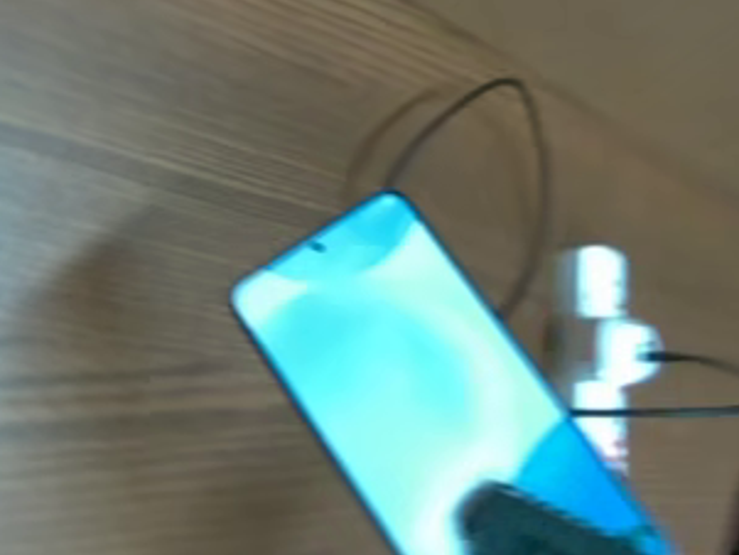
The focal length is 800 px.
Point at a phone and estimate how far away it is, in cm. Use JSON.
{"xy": [430, 406], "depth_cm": 26.9}
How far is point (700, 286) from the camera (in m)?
0.787
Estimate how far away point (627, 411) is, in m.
0.680
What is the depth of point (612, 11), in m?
0.516
